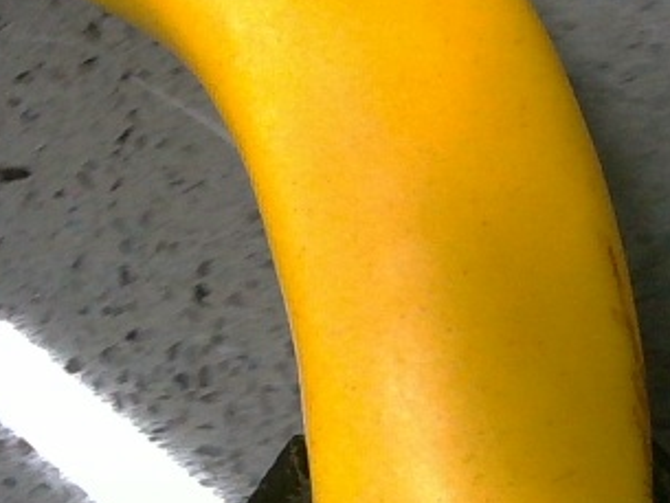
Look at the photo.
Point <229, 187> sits 13.1 cm from the camera.
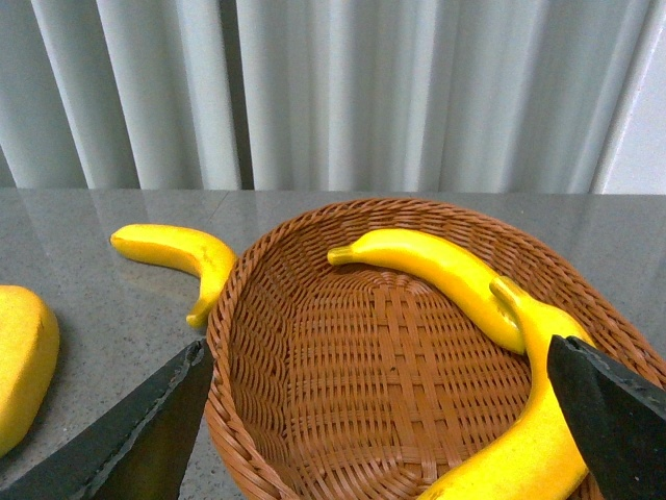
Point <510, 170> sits 63.2 cm from the camera.
